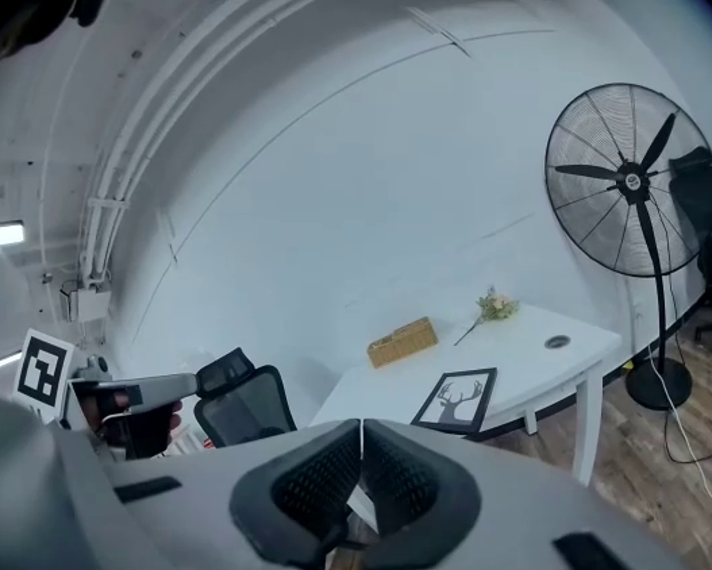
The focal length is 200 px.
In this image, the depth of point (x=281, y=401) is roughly 0.837m.
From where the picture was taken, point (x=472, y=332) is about 0.686m away.
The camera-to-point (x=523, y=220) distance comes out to 0.742m.
